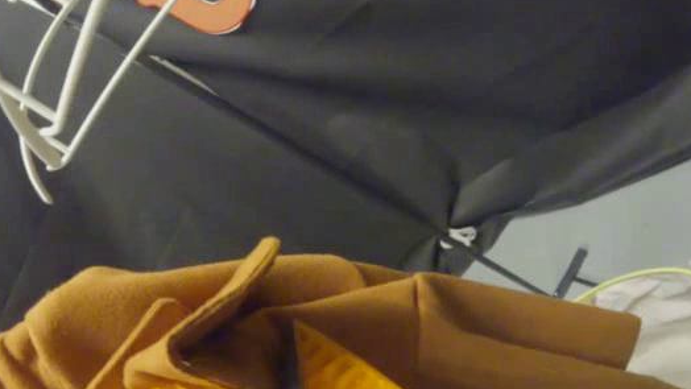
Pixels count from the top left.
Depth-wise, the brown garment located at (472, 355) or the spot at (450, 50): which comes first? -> the brown garment located at (472, 355)
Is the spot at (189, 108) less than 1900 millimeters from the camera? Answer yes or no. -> yes
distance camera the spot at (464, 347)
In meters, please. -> approximately 0.165 meters
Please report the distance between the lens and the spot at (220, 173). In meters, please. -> approximately 0.973 meters
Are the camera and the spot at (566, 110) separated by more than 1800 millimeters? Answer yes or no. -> no
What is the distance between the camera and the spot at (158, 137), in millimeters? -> approximately 909 millimeters
